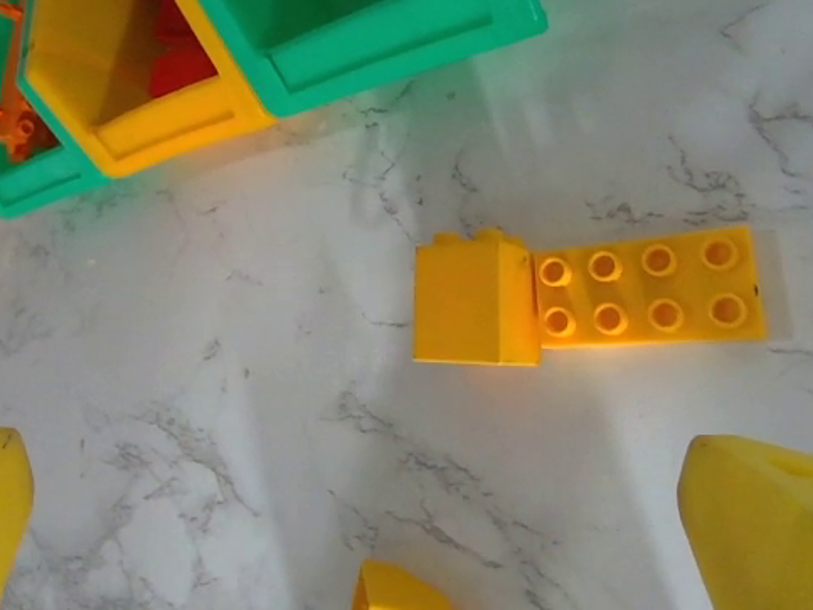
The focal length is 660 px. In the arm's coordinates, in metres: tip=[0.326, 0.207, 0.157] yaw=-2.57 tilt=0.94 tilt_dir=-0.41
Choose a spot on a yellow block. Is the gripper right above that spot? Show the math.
Yellow block: pixel (473, 282)
Spot straight below the gripper: (640, 441)
Error right in the picture ≈ -0.037 m
Error up in the picture ≈ 0.048 m
Picture right, in the arm's axes = (cos(yaw), sin(yaw)) = (cos(-2.57), sin(-2.57)) = (-0.841, -0.541)
Picture up, in the arm's axes = (-sin(yaw), cos(yaw)) = (0.541, -0.841)
Move = error right × picture right + error up × picture up = -0.037 × (-0.841, -0.541) + 0.048 × (0.541, -0.841) = (0.057, -0.020) m
Goal = tip + move = (0.326, 0.207) + (0.057, -0.020) = (0.383, 0.187) m
Length of the move = √(0.057² + (-0.020)²) = 0.060 m
Lined up (within 0.02 m)? 0.060 ≥ 0.02, so no
